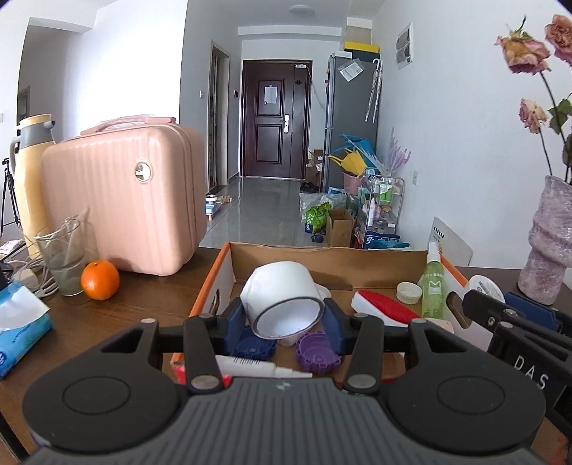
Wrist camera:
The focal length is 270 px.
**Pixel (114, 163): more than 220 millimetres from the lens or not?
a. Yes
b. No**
a

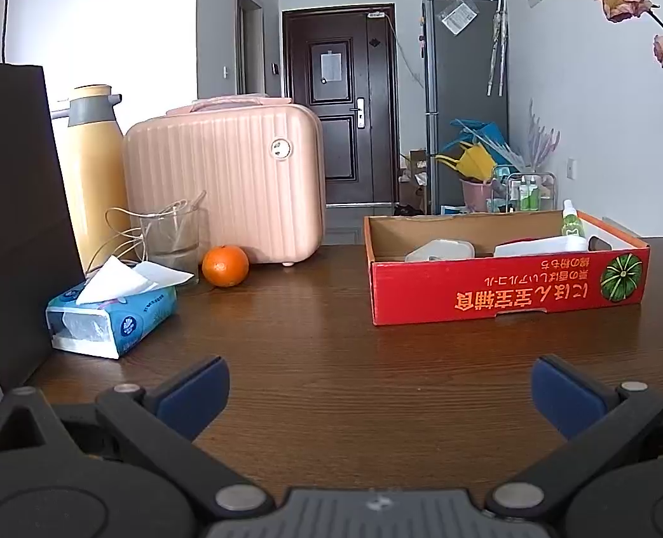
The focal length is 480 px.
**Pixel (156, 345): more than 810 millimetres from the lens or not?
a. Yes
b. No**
b

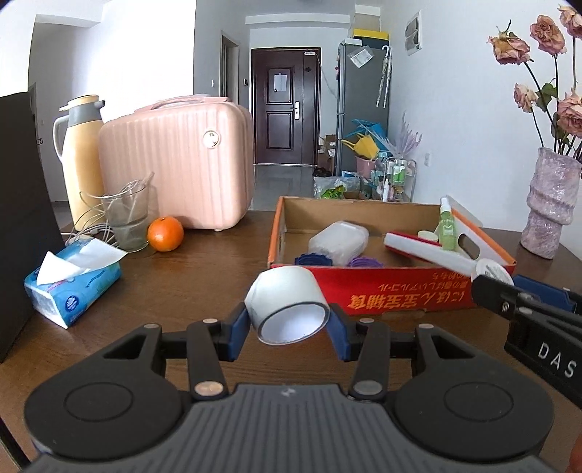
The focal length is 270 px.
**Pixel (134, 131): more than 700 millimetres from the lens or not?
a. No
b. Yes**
a

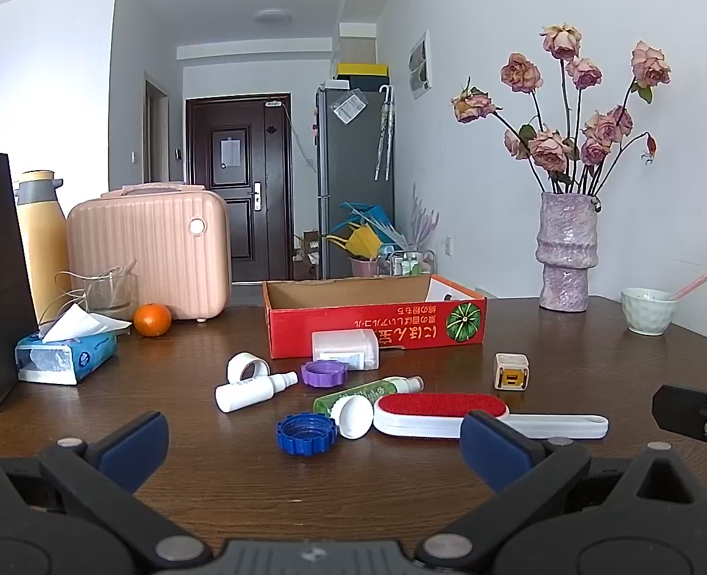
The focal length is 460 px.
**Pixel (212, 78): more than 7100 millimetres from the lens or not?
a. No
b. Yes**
a

